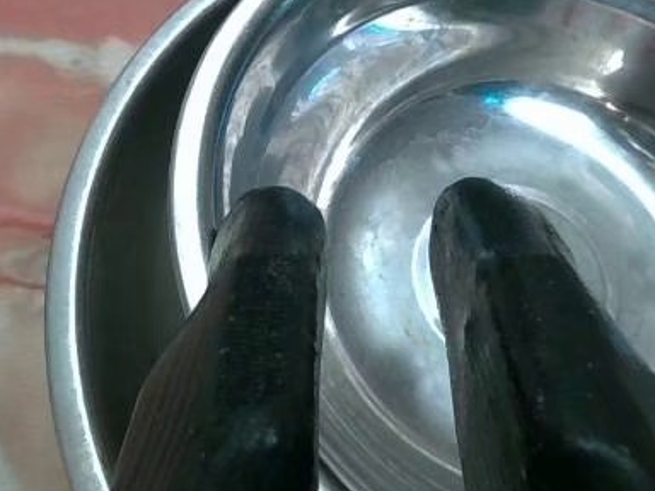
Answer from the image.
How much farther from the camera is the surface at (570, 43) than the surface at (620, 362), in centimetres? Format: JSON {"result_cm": 10}
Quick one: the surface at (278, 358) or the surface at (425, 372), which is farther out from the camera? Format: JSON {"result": "surface at (425, 372)"}
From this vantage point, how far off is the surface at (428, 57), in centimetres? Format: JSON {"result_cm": 17}
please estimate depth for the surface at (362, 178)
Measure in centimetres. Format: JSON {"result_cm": 16}
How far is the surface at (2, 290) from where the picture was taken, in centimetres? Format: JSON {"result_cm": 15}
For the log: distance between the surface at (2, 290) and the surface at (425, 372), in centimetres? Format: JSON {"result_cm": 9}
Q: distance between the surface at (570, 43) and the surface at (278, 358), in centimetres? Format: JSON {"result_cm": 14}
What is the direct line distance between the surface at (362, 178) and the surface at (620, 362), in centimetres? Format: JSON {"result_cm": 11}
